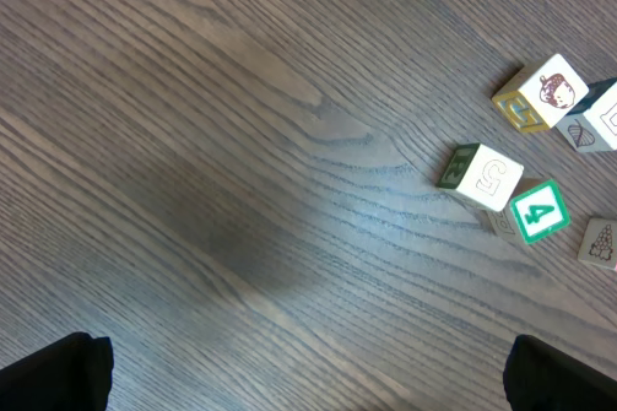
gripper has to go left to reach the pale picture cube at pixel (612, 113)?
=> No
How much up or down, in tool terms, separates the jaws' aim from the pale picture cube at pixel (612, 113)?
=> 2.6 centimetres up
What distance is the pale picture cube at pixel (612, 113) from the camera at?
=> 22.5 centimetres
